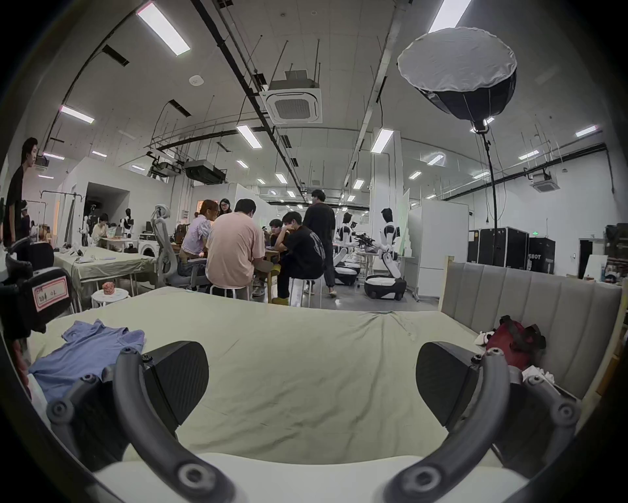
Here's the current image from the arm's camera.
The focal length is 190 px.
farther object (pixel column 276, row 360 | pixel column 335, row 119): pixel column 335, row 119
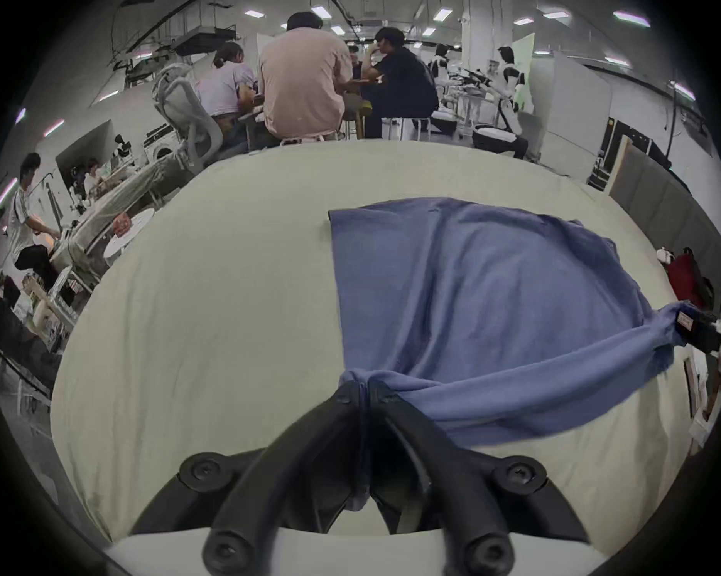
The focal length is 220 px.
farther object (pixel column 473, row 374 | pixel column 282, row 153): pixel column 282, row 153
